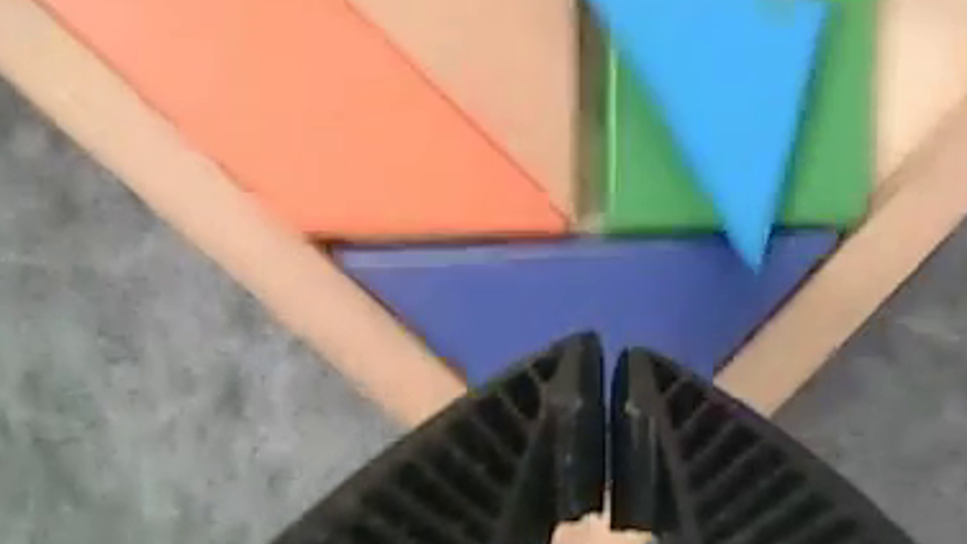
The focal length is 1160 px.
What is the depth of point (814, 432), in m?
0.18
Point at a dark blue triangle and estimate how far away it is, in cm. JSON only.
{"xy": [586, 283], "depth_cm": 16.2}
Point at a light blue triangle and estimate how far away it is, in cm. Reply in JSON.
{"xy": [711, 78], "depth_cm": 15.7}
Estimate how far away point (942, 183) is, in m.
0.17
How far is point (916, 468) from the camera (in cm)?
18.1
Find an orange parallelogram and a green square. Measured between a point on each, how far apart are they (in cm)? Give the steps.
Orange parallelogram: at (275, 78), depth ~ 14.9 cm
Green square: at (837, 173), depth ~ 16.5 cm
Offset in the image plane ~ 7.5 cm
Depth offset = 16.5 - 14.9 = 1.6 cm
Straight-line distance = sqrt(offset in the image plane**2 + depth offset**2) = sqrt(7.5**2 + 1.6**2) = 7.7 cm
